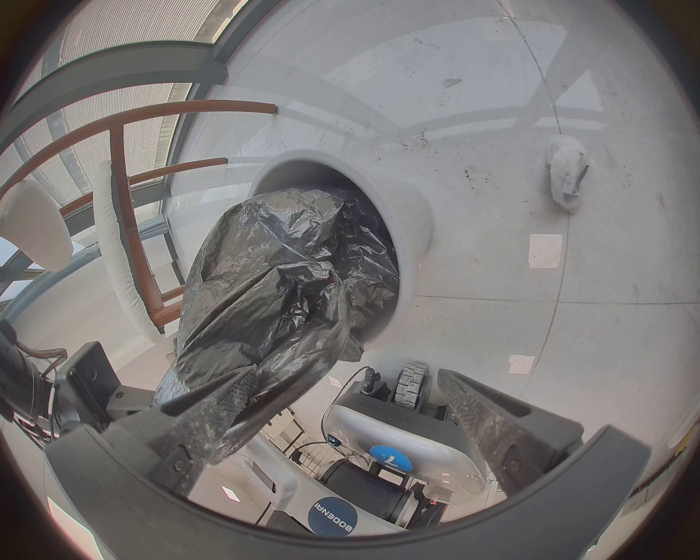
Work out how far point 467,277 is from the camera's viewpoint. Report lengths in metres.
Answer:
0.317 m.
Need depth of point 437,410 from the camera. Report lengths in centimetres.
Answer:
38.6 cm.
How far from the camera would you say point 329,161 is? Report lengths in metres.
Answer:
0.130 m.
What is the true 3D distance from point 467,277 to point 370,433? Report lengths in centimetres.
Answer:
37.7 cm.
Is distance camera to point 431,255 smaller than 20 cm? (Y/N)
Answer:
N.
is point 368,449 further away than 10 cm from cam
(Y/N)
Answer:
Y.
